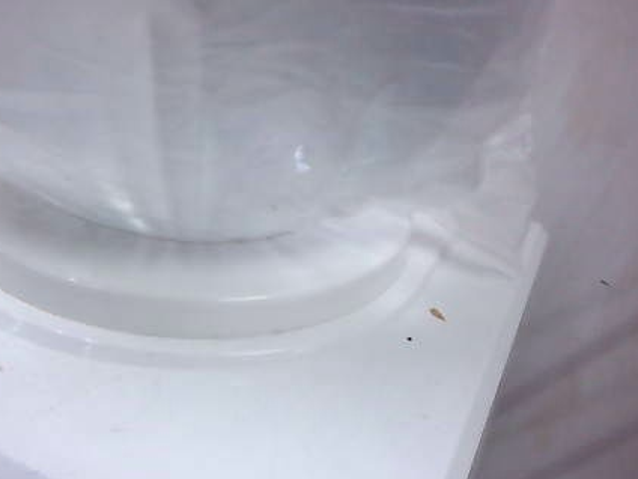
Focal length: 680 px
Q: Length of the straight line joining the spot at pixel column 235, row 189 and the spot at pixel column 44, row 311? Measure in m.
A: The distance is about 0.09 meters.
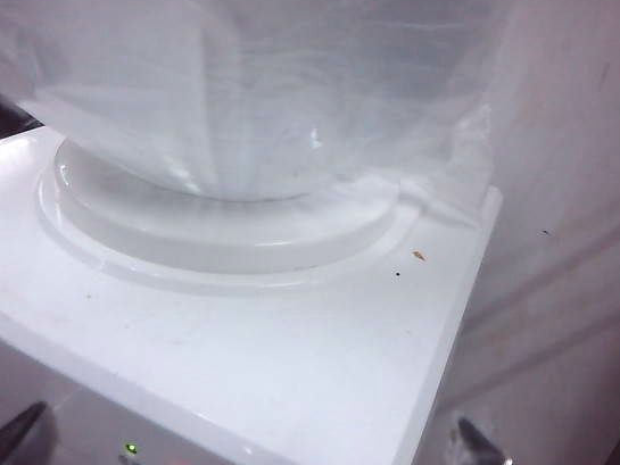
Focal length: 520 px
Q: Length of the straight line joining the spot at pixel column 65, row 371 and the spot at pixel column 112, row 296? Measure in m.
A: The distance is about 0.04 meters.
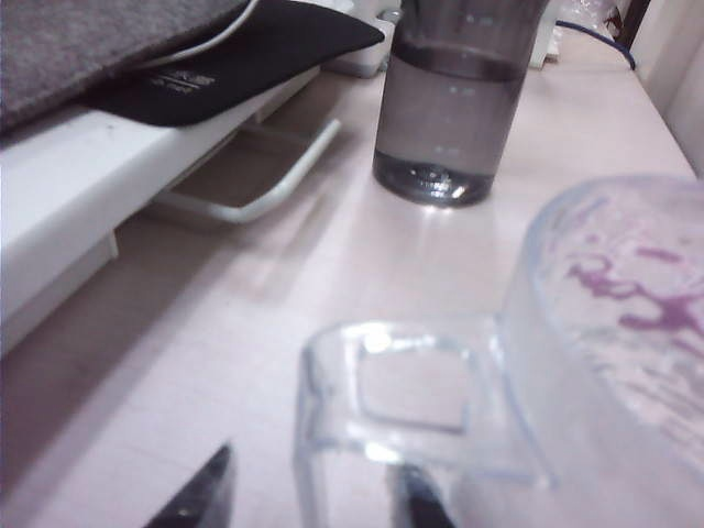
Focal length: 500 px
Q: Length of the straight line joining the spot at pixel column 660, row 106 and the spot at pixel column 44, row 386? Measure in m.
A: The distance is about 0.59 meters.
